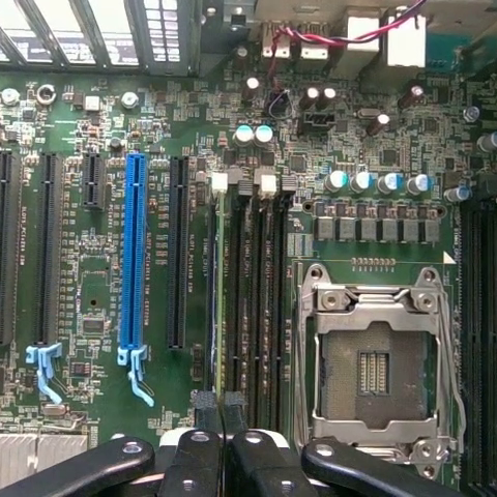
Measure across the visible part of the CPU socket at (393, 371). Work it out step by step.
Physical span ≈ 7.8 cm
Edges: (294, 368), (455, 373)
Span in pixels = sqrt((455 - 294)^2 + (373 - 368)^2) = 161 px
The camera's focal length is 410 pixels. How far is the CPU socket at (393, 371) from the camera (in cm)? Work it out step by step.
Depth = focal length * physical span / span in pixels = 410 * 7.8 / 161 = 19.9 cm
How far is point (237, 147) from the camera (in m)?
0.203
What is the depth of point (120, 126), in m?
0.203
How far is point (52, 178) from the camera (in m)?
0.190
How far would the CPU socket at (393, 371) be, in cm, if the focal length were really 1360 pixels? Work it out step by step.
Depth = focal length * physical span / span in pixels = 1360 * 7.8 / 161 = 65.9 cm
